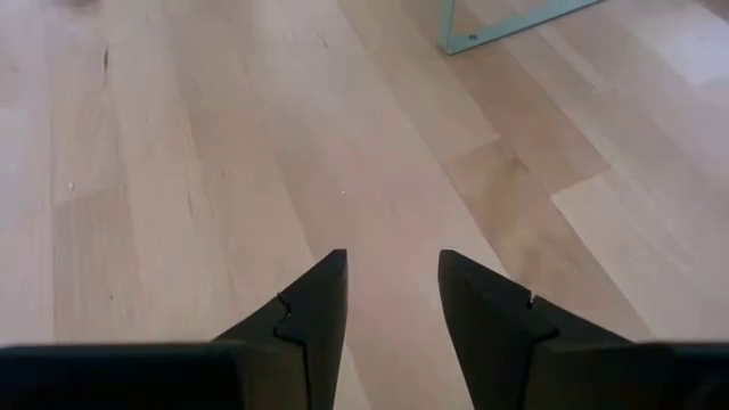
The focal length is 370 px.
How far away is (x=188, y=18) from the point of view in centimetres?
31.3

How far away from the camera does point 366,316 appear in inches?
7.61

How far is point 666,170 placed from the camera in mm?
225

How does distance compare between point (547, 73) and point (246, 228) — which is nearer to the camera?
point (246, 228)

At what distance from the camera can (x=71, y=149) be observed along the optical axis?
0.254 metres

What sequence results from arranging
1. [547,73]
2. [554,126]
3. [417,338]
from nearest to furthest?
[417,338] < [554,126] < [547,73]

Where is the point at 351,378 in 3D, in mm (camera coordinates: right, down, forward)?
(-6, 86, 180)

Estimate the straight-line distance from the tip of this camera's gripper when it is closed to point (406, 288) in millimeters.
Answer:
95

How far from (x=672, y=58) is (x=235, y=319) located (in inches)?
13.53

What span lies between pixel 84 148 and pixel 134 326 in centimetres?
13.8

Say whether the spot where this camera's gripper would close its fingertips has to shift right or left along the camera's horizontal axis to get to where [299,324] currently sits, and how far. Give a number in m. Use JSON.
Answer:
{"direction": "left", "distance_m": 0.021}

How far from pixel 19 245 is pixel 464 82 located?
304 millimetres

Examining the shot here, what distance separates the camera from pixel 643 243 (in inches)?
8.05

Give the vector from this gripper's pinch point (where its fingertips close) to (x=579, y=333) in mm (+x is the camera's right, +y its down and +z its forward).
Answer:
(26, 4, -47)

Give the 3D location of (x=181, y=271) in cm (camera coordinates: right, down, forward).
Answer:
(-10.3, 3.9, 20.9)

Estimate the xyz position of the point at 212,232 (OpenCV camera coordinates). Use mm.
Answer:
(-89, 18, 219)

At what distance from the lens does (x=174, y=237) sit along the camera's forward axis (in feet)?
0.719

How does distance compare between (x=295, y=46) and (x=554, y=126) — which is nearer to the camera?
(x=554, y=126)

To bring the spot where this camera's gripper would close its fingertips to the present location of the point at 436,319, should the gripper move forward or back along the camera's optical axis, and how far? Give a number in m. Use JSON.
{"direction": "forward", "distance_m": 0.082}

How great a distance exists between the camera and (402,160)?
237mm

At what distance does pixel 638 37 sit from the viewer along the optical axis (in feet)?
0.914

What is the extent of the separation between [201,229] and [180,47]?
16.8 cm

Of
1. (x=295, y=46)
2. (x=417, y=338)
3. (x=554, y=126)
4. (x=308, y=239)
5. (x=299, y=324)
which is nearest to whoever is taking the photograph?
(x=299, y=324)

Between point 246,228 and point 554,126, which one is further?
point 554,126

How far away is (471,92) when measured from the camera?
26.1 centimetres

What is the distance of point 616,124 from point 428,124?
0.405 feet

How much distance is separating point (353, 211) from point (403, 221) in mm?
30
